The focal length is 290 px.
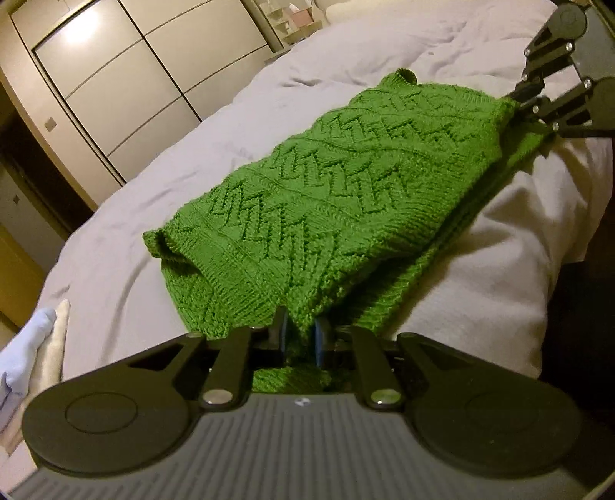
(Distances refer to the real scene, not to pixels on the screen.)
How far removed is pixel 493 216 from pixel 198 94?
7.071 feet

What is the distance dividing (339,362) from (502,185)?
0.545ft

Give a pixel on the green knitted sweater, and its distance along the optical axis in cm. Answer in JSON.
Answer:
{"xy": [318, 200], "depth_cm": 21.2}

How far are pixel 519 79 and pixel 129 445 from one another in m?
0.486

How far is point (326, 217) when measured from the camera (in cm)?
19.3

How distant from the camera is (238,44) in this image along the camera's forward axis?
1.732 meters

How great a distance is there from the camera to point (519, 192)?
158 mm

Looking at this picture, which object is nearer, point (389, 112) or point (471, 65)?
point (389, 112)

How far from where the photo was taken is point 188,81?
1691 millimetres

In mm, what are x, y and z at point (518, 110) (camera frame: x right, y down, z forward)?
(198, -129, 190)

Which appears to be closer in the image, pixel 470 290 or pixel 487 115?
pixel 470 290

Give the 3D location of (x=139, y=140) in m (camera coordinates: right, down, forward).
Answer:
(-1.191, -0.772, 1.690)

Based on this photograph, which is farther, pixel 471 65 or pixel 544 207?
pixel 471 65

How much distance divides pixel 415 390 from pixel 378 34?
78.2 centimetres

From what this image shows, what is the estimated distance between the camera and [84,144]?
4.780 ft

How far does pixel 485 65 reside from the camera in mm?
324

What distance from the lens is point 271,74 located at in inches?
36.75

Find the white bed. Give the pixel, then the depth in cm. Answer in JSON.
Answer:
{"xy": [161, 184], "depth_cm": 62.8}

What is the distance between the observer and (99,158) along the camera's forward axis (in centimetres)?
155.9
